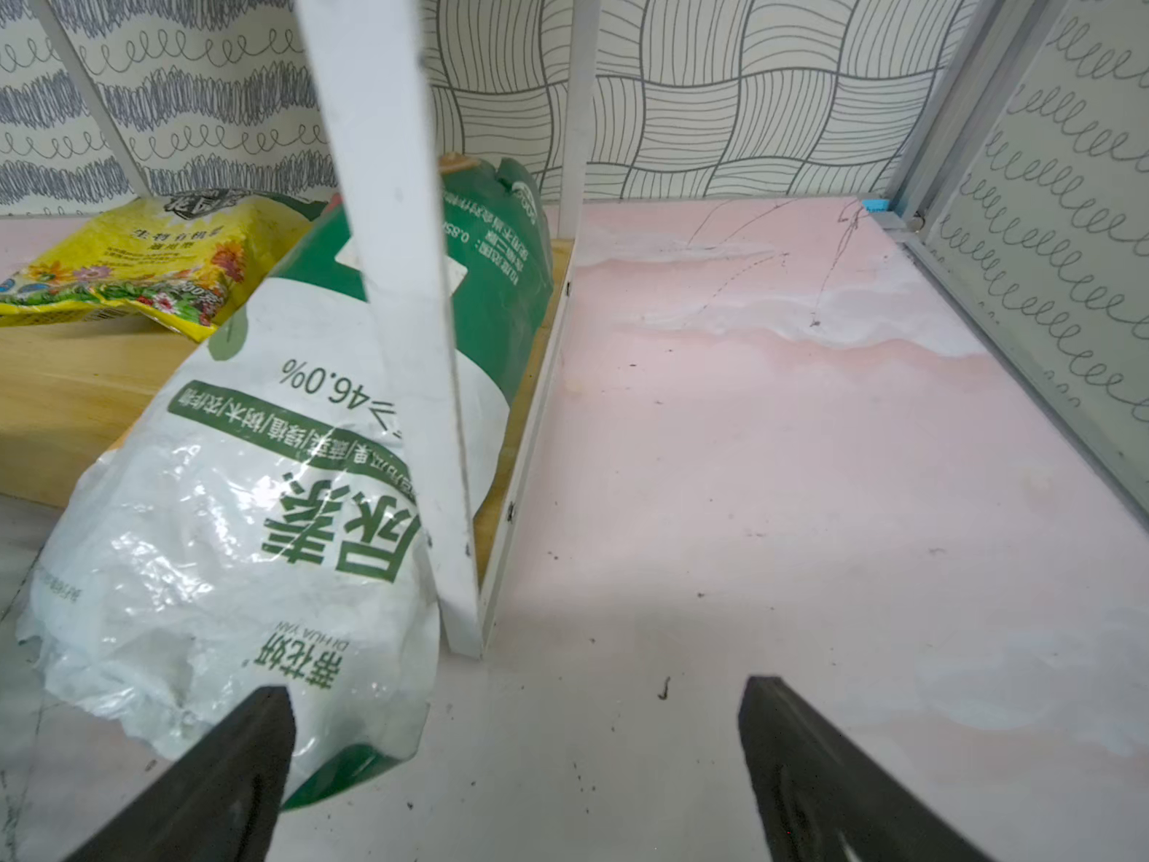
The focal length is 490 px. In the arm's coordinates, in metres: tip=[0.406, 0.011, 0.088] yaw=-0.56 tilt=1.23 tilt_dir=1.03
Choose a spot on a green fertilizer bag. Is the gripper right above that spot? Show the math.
Green fertilizer bag: pixel (229, 569)
Where the gripper would land: (519, 788)
Offset right in the picture ≈ -0.079 m
Offset up in the picture ≈ 0.037 m
Picture right, in the arm's axes = (cos(yaw), sin(yaw)) = (cos(-0.56), sin(-0.56)) = (0.847, -0.531)
Picture up, in the arm's axes = (-sin(yaw), cos(yaw)) = (0.531, 0.847)
Move = offset right × picture right + offset up × picture up = -0.079 × (0.847, -0.531) + 0.037 × (0.531, 0.847) = (-0.047, 0.073) m
Target = tip + move = (0.406, 0.011) + (-0.047, 0.073) = (0.359, 0.084) m
Length of the move = √((-0.047)² + 0.073²) = 0.087 m
Lined up (within 0.02 m)? 0.087 ≥ 0.02, so no
